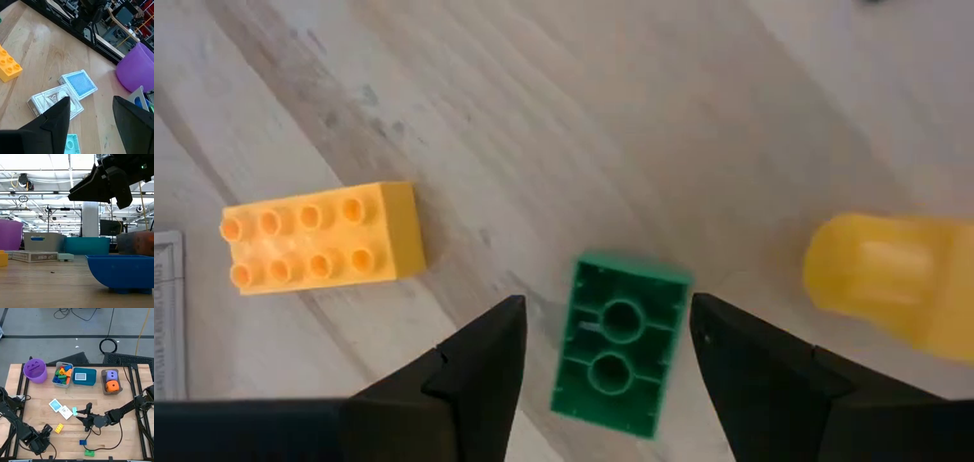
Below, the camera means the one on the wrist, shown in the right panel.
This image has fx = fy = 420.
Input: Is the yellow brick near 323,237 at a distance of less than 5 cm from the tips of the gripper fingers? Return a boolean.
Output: false
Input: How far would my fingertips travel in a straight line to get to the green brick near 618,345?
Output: 1.3 cm
